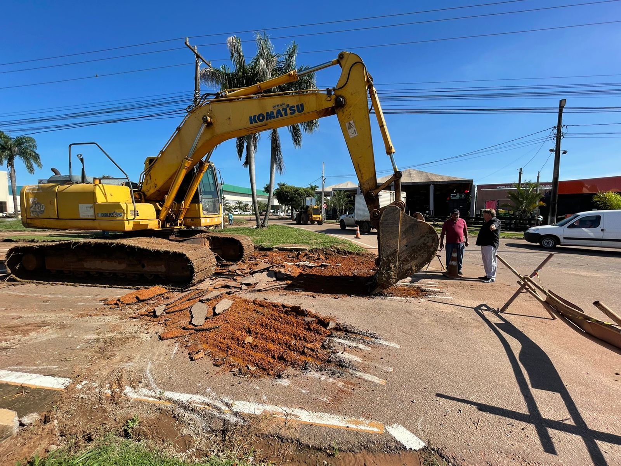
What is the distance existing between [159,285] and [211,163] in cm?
352

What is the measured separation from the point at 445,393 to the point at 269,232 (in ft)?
48.8

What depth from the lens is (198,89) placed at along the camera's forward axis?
15398mm

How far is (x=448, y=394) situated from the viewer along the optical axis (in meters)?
2.72

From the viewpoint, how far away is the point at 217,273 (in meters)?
7.22

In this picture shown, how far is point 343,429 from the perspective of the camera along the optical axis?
2.30 m

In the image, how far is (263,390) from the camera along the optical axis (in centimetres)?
276

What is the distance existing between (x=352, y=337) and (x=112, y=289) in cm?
545

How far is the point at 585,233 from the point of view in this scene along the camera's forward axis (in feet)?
39.6

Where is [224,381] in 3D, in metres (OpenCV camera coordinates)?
(-0.87, 1.50, 2.91)

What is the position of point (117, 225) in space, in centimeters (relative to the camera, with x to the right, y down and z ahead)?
(-423, -17, 632)

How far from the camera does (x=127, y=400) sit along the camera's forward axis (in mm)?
2613

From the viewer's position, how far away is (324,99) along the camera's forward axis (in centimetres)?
574

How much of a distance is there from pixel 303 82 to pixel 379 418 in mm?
20110

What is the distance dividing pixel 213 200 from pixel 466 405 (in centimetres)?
757

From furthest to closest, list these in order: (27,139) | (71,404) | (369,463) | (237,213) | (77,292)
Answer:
(237,213)
(27,139)
(77,292)
(71,404)
(369,463)

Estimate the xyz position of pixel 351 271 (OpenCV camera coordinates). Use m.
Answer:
(1.08, 1.02, 7.66)

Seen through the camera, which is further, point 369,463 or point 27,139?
point 27,139

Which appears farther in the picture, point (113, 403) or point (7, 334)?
point (7, 334)

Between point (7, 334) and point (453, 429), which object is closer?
point (453, 429)

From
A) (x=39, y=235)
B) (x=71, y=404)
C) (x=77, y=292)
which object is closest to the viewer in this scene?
(x=71, y=404)

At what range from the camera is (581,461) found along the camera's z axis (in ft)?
6.63

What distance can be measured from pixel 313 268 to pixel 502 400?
18.3 feet
